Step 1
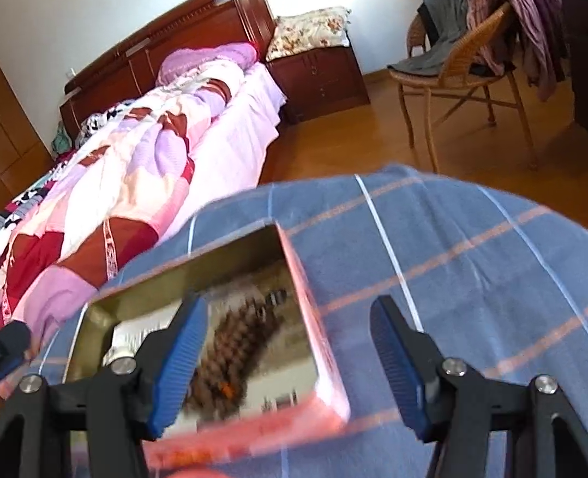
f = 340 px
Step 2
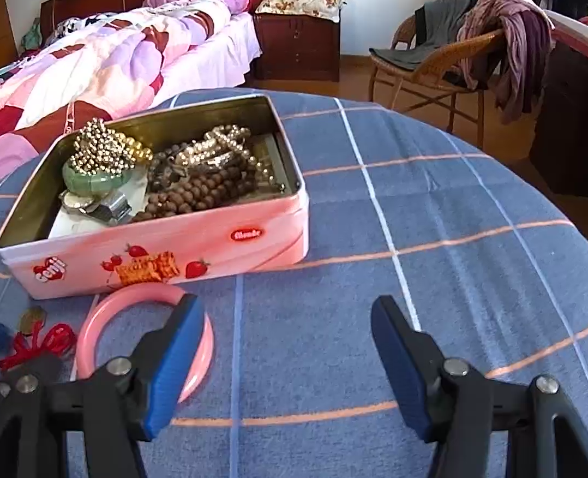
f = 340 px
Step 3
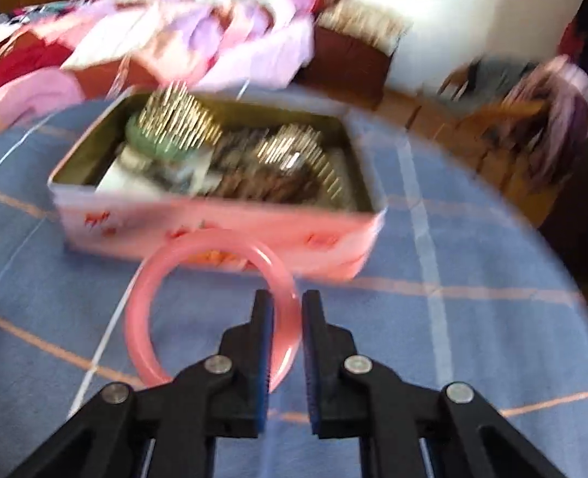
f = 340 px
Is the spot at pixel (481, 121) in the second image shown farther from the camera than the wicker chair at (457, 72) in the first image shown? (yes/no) yes
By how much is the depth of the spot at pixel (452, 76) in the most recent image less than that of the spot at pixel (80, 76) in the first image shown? 93.9 centimeters
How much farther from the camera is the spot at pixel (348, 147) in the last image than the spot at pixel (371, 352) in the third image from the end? 6.9 centimeters
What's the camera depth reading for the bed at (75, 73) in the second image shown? around 65.7 centimeters
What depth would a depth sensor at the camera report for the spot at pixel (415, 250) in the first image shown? around 22.6 centimeters
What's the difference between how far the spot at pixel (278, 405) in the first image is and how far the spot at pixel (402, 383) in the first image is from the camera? around 9.9 centimeters
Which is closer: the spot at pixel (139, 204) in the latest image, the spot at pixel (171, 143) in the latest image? the spot at pixel (139, 204) in the latest image
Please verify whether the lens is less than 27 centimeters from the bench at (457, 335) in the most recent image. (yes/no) yes
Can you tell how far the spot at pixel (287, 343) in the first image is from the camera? around 21.7 centimeters
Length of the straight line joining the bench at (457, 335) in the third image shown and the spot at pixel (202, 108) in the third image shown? around 26.8 centimeters
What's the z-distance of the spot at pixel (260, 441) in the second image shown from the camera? around 12.5 centimeters
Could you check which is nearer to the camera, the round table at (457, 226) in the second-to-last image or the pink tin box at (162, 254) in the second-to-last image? the pink tin box
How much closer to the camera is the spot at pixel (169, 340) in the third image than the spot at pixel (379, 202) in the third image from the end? 11.6 centimeters
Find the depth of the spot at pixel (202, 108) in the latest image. around 27.2 centimeters
